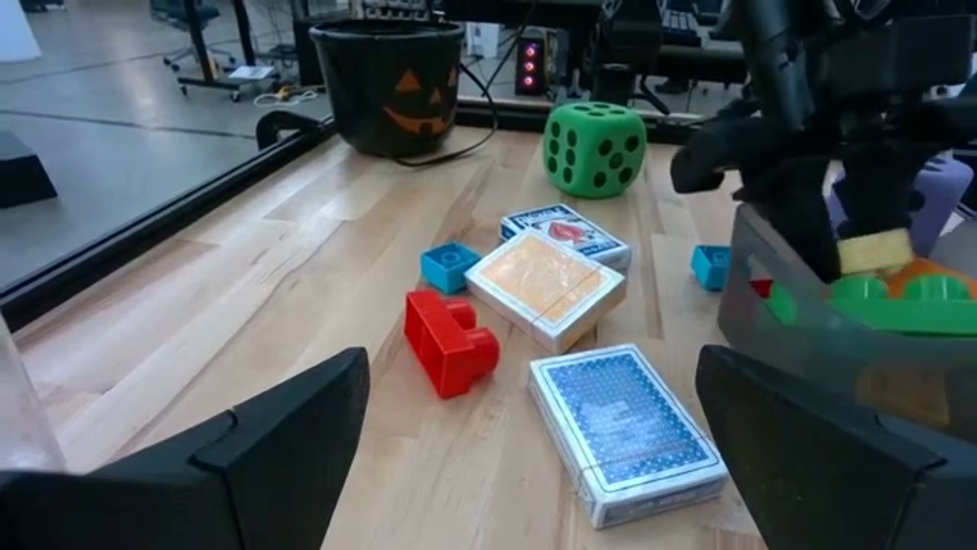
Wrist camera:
Teleop here — fingers closer to the green die or the red block @ (448, 339)?
1) the green die
2) the red block
2

What is the remaining forward travel for the fingers to reach the blue block @ (448, 266)?
1) 242mm
2) 1153mm
3) 407mm
4) 685mm
1

How far across, left or right, is the blue block @ (448, 266) from the jaws?
1) right 43mm
2) left 43mm
2

